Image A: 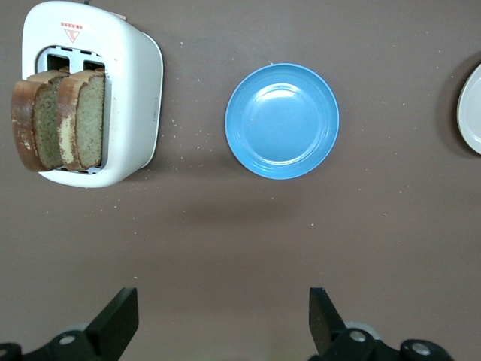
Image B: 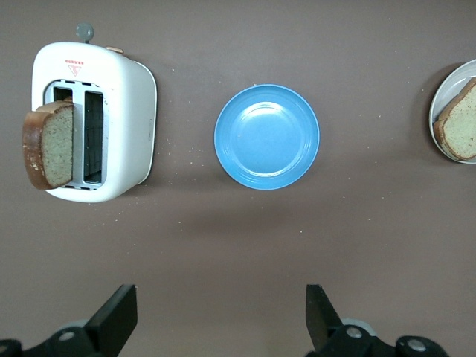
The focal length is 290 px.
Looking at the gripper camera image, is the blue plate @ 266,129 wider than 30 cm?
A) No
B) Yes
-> A) No
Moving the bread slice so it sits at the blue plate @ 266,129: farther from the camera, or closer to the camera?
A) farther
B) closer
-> A) farther
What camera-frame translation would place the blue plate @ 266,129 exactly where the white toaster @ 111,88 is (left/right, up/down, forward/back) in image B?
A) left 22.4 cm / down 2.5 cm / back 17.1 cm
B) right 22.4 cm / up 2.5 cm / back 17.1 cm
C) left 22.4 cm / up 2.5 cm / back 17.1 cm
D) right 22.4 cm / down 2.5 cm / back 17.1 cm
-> C) left 22.4 cm / up 2.5 cm / back 17.1 cm
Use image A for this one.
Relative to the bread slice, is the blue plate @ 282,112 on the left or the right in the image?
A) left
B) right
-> B) right
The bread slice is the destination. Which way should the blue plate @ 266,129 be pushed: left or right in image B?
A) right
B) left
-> B) left
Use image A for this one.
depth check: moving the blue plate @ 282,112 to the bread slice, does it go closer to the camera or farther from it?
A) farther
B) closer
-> B) closer
